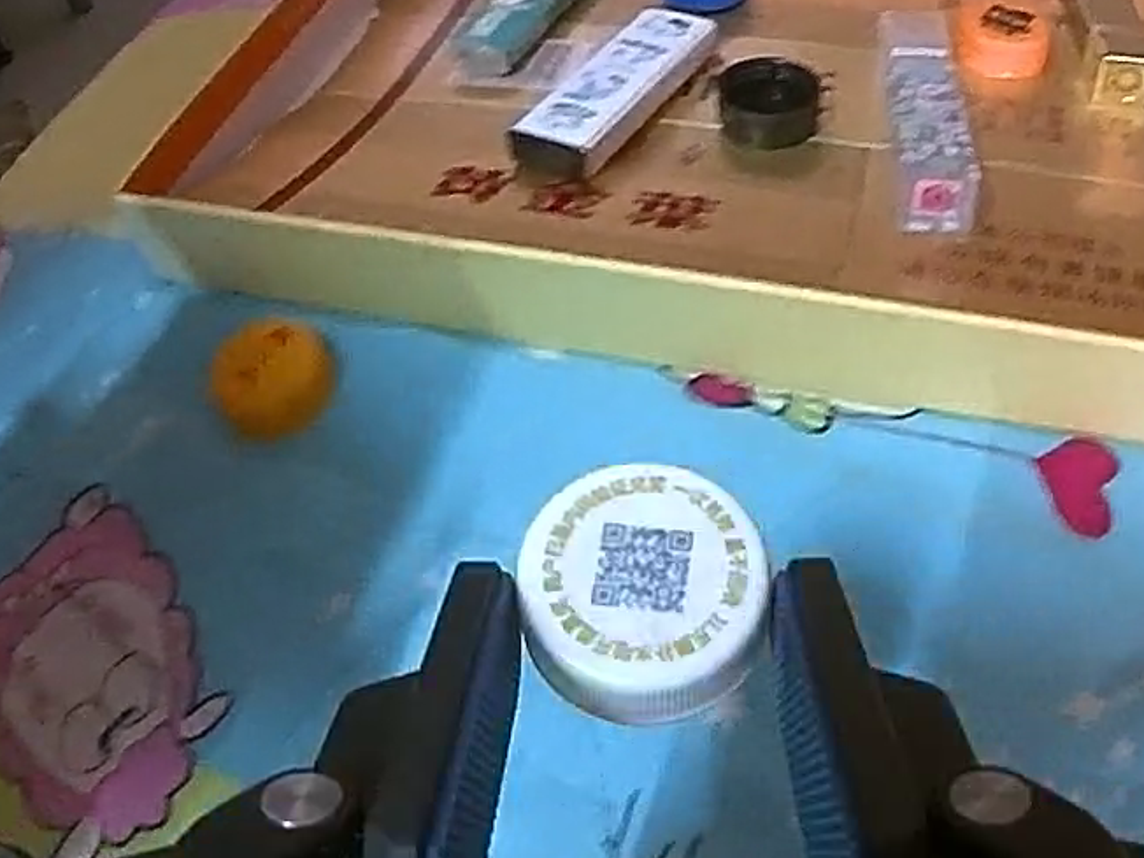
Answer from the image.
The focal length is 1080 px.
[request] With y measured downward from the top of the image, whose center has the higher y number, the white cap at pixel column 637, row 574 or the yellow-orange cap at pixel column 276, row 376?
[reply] the white cap
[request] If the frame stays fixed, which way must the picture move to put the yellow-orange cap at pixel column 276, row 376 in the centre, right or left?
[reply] right
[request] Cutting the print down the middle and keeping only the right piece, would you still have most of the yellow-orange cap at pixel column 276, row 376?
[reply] no
